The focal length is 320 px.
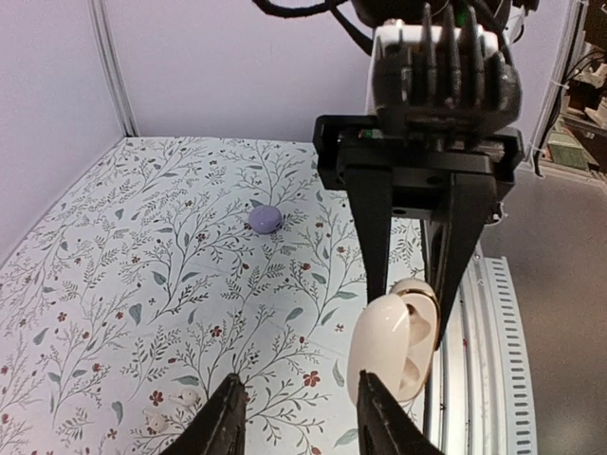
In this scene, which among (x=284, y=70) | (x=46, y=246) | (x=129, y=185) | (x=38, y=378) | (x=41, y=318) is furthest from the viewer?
(x=284, y=70)

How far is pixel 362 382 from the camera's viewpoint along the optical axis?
0.285 feet

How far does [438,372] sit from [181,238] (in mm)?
392

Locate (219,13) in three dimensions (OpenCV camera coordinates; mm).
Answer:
(-166, -430, 556)

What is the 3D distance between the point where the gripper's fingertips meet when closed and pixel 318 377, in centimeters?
24.4

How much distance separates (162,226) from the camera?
48.8 centimetres

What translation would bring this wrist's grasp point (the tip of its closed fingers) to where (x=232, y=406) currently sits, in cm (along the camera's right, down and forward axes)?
(-1.8, -0.3, -1.9)

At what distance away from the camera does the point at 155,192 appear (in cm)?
55.5

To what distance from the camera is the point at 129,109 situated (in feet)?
2.473

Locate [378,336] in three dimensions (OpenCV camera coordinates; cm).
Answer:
(2.7, 4.0, 10.6)

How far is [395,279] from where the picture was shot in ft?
1.315

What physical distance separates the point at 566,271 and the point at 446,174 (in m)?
0.448

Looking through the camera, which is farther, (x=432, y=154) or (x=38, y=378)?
(x=38, y=378)

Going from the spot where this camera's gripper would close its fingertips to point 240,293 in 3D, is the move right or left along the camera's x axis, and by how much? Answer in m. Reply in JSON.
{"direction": "left", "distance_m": 0.075}

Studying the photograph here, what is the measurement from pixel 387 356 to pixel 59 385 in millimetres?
400

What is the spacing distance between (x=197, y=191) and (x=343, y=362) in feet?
1.263

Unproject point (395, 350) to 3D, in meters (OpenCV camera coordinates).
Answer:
(0.034, 0.045, 0.105)

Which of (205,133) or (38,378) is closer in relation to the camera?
(38,378)

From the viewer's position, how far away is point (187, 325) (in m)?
0.358

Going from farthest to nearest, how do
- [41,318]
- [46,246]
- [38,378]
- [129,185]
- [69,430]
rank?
[129,185], [46,246], [41,318], [38,378], [69,430]

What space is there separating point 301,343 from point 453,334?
17.9cm

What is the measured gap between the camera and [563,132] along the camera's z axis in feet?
2.161

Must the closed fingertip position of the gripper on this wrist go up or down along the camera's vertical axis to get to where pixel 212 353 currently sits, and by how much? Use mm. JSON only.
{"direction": "down", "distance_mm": 93}

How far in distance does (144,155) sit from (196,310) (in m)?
0.446

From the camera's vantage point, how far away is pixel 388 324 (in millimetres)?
106

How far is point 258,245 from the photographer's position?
0.452 metres

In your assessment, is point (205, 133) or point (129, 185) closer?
point (129, 185)
